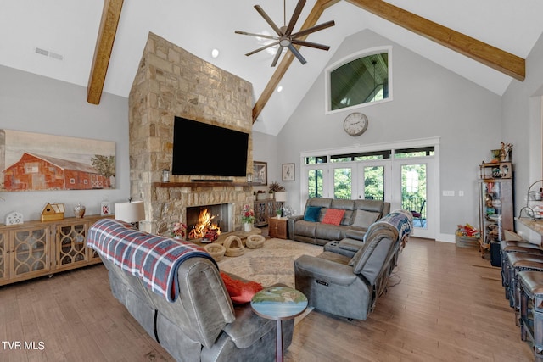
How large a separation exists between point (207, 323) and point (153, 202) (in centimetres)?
337

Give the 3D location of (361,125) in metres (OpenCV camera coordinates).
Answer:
(2.46, -1.52, 6.43)

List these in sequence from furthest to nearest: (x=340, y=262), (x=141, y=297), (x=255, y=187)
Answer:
(x=255, y=187)
(x=340, y=262)
(x=141, y=297)

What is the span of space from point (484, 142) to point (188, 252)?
6269mm

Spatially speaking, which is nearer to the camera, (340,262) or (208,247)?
(340,262)

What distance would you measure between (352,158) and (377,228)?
15.6 feet

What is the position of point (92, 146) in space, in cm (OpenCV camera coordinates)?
(-320, -62, 417)

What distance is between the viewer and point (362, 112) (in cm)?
654

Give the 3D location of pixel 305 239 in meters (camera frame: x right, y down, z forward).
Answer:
(0.76, 1.33, 5.31)

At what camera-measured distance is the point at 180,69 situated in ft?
15.2

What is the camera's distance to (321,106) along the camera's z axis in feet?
24.1

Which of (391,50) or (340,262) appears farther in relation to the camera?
(391,50)

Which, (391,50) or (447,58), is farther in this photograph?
(391,50)

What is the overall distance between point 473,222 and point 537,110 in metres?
2.71

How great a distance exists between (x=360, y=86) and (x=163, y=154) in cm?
576

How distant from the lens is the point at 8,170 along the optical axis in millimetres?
3393

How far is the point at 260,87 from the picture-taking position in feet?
21.1

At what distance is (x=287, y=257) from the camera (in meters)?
4.33

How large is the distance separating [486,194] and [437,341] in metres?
3.79

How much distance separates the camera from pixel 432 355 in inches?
73.6

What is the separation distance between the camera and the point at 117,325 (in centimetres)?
231

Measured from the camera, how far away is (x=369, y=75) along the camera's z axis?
673cm

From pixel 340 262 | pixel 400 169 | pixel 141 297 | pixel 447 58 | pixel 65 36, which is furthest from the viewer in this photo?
pixel 400 169
